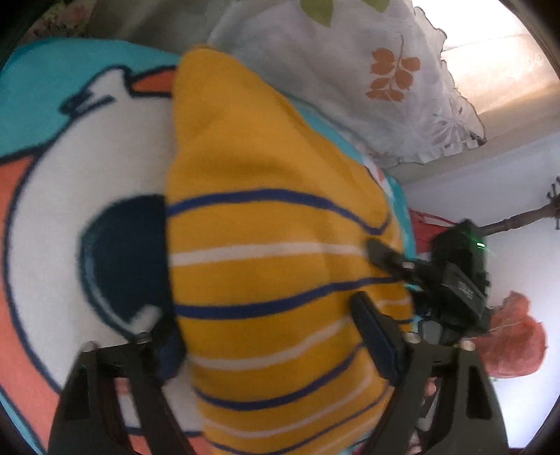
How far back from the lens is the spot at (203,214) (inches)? 3.3 inches
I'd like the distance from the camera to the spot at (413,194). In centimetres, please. 69.4 centimetres
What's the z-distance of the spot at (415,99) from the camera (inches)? 7.4 inches
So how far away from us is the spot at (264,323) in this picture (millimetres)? 84 millimetres
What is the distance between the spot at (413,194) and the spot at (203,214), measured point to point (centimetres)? 83.1 centimetres
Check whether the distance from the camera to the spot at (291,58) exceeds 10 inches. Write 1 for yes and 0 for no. 0
